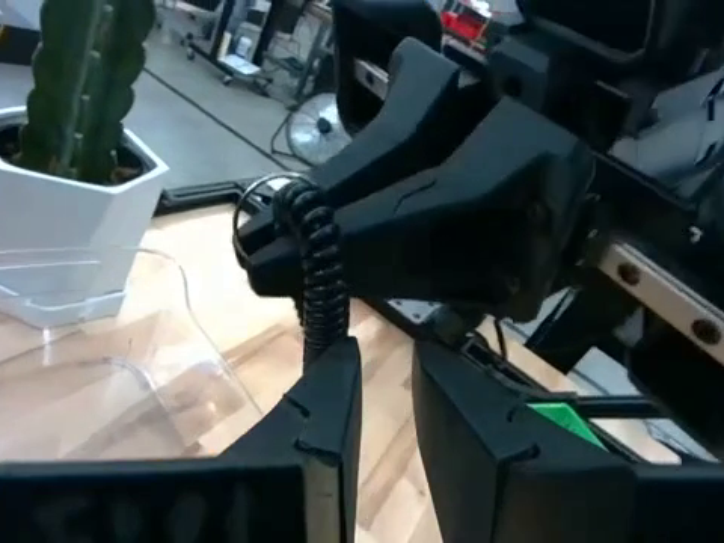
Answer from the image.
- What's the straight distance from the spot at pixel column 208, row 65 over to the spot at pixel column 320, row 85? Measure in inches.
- My estimate is 51.4 in.
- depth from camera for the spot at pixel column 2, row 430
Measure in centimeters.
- It's about 31.5 cm away.
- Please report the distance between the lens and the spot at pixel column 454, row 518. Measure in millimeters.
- Somewhere near 78 mm.
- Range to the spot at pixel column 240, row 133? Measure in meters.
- Maybe 3.429 m.
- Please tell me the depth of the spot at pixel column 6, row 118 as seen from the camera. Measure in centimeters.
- About 37.3 cm from the camera.
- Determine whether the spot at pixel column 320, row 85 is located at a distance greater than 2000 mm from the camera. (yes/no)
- Yes.
